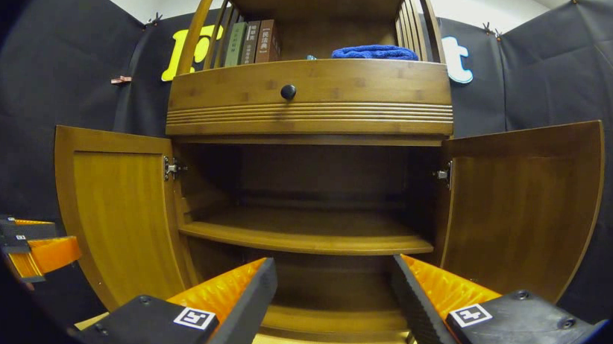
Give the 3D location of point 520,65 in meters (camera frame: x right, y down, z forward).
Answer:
(1.114, -0.616, 0.751)

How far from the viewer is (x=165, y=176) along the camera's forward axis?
437 millimetres

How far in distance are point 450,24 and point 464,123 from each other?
70.0 centimetres

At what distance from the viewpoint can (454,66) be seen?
89.3 centimetres

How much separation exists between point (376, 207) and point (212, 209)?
544 millimetres

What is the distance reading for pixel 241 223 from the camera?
0.587 meters

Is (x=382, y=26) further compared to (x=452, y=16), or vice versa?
(x=452, y=16)

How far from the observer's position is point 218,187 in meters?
0.689

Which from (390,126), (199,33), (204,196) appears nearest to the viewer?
(390,126)

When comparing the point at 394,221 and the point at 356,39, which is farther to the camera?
the point at 356,39

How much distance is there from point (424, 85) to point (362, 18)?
621mm

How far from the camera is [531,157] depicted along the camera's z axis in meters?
0.167

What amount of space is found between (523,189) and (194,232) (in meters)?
0.580

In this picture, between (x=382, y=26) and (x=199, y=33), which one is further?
(x=382, y=26)

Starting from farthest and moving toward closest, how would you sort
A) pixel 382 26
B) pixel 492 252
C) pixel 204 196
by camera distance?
pixel 382 26 → pixel 204 196 → pixel 492 252

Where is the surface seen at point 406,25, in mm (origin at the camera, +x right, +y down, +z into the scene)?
(309, -525, 578)

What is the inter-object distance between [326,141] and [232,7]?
0.669 m

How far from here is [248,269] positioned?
0.136 meters

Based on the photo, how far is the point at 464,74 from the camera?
35.28 inches

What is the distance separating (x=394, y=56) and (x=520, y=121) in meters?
0.950

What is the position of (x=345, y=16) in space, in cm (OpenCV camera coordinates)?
(13.3, -66.2, 71.8)

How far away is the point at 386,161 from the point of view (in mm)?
801

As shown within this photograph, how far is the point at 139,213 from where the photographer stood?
1.177ft
